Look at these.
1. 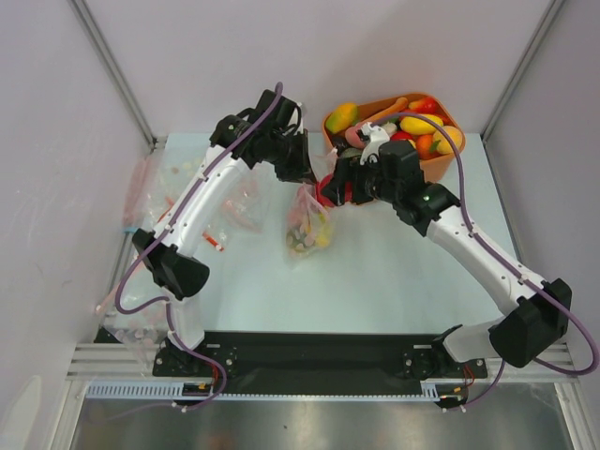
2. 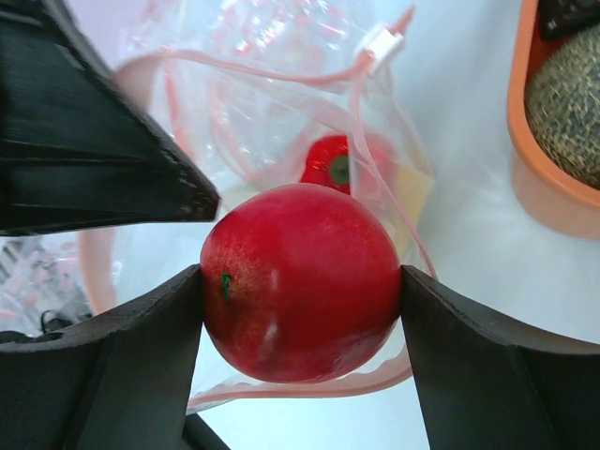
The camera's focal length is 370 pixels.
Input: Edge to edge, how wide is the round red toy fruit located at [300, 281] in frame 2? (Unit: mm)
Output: 70
